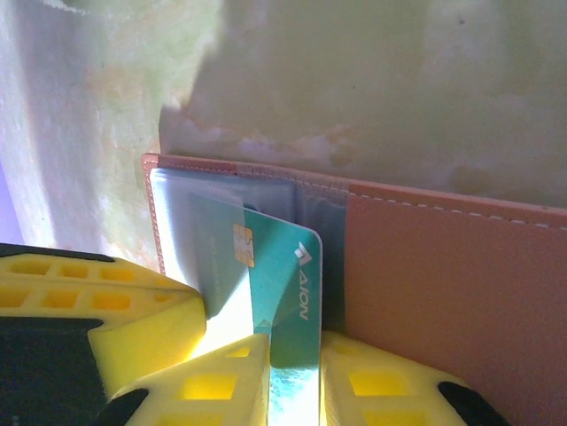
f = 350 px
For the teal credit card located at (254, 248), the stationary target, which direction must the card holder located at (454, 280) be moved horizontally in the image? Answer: Left
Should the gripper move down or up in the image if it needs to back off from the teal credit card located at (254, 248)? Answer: Down
